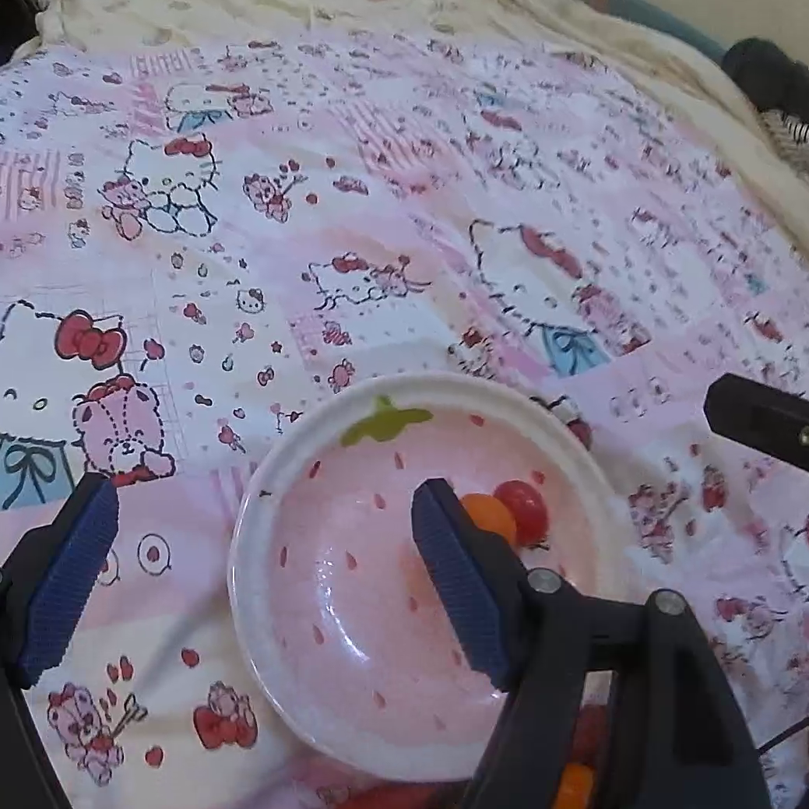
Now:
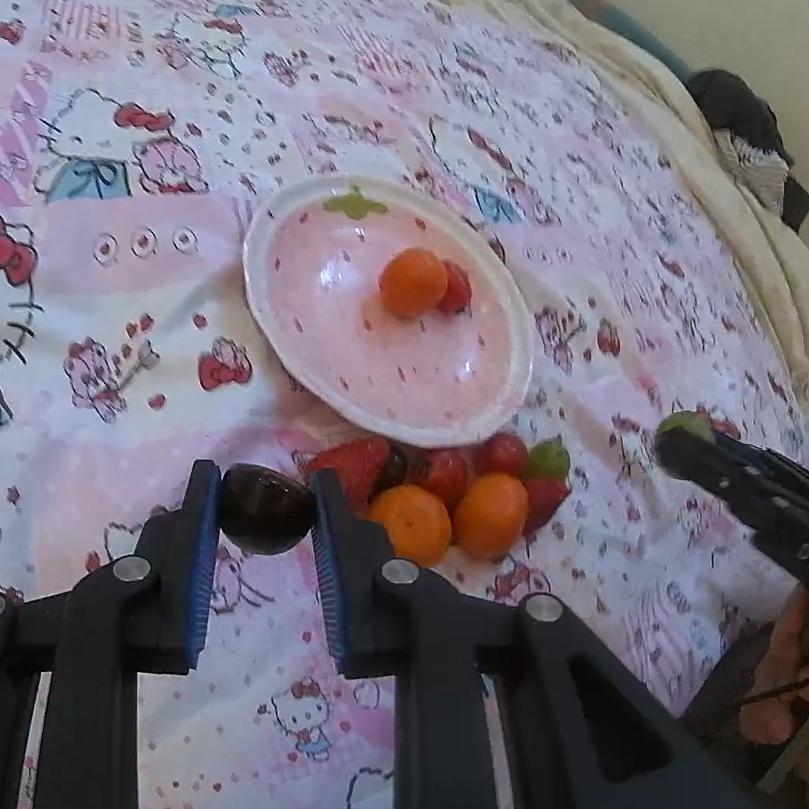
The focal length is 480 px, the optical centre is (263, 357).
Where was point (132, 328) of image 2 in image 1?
[113, 671]
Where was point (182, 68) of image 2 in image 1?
[136, 236]
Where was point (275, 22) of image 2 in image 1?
[252, 124]
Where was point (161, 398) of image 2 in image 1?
[159, 752]
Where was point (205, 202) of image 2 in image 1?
[175, 490]
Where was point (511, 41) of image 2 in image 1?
[530, 63]
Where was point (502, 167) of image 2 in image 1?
[569, 274]
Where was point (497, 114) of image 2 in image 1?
[545, 182]
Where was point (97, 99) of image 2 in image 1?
[33, 317]
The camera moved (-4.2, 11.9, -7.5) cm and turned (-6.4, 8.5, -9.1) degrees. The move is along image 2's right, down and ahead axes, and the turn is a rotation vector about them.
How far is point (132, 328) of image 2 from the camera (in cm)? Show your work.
In image 1: (113, 671)
Lens distortion: too large to triangulate
Depth by eye: about 24.1 cm
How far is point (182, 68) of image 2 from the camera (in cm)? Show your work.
In image 1: (136, 236)
Lens distortion: too large to triangulate
Depth by eye: about 35.9 cm
